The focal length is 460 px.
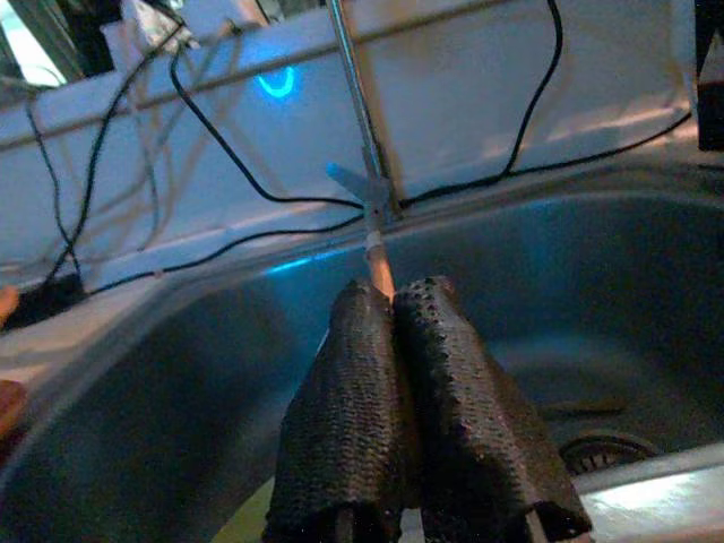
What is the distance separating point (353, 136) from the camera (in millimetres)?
535

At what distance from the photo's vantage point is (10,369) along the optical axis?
1.298 feet

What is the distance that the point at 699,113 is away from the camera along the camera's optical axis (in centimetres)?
40.8

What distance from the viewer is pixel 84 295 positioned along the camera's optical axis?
1.868 ft

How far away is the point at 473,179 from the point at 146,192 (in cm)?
41.1

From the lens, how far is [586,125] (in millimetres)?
538

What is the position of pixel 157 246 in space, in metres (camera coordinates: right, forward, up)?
(-0.269, 0.595, 0.030)

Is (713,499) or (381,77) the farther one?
(381,77)

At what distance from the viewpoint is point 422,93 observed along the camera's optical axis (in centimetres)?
52.7

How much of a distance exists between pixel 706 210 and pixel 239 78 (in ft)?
1.538

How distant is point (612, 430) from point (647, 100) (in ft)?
1.259

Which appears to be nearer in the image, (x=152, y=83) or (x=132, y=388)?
(x=132, y=388)

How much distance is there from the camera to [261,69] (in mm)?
506

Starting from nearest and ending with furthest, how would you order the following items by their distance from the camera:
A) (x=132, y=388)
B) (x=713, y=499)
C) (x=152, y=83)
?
(x=713, y=499)
(x=132, y=388)
(x=152, y=83)

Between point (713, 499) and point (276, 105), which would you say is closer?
point (713, 499)

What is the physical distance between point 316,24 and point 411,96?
5.20 inches

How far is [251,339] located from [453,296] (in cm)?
44.1

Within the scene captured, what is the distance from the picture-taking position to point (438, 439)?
6.1 cm

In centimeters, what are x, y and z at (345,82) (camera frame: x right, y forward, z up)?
(-1.8, 51.5, 21.4)

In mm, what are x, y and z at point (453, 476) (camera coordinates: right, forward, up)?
(12, 59, -27)

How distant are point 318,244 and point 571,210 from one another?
0.900 ft

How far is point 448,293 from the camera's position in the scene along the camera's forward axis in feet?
0.289

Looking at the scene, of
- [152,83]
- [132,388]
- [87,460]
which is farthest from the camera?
[152,83]
